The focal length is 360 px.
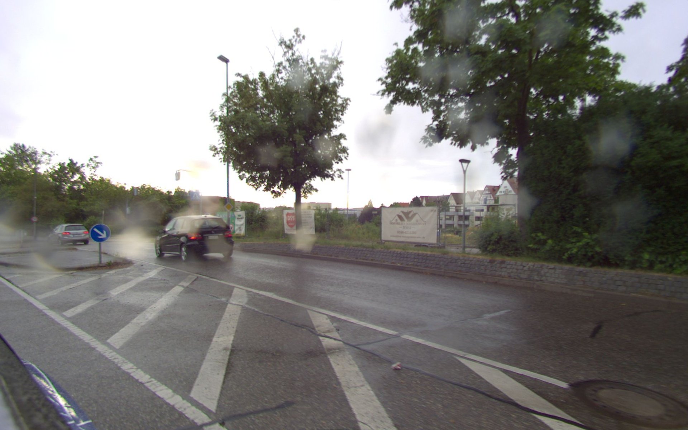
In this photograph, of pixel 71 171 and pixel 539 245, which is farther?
pixel 71 171

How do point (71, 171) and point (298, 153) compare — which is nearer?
point (298, 153)

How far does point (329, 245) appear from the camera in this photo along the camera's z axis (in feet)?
41.2

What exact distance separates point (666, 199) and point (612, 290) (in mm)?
1942

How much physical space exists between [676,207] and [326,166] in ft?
33.7

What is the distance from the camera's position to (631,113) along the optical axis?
6.89m

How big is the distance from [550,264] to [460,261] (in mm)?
1928

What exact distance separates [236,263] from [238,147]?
5.09 m

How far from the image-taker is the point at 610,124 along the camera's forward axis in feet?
22.6

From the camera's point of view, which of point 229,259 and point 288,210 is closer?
point 229,259

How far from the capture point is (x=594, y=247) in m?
7.13

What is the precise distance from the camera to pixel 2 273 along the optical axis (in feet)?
36.4

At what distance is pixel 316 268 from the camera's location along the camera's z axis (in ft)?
33.4

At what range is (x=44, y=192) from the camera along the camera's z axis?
47284 millimetres

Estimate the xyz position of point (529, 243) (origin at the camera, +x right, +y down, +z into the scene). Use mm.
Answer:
(4548, 680, 8520)

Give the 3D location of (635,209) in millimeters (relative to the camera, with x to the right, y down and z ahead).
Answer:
(5669, -74, 6821)

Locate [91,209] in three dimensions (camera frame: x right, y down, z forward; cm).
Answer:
(-3435, -60, 4959)

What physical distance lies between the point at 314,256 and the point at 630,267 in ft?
27.8

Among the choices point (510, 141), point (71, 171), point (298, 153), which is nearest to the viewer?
point (510, 141)

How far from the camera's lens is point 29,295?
7.32m

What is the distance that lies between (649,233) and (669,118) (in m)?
2.01

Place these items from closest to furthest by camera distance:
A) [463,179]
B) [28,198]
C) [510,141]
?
1. [510,141]
2. [463,179]
3. [28,198]

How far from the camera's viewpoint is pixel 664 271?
6.22 m
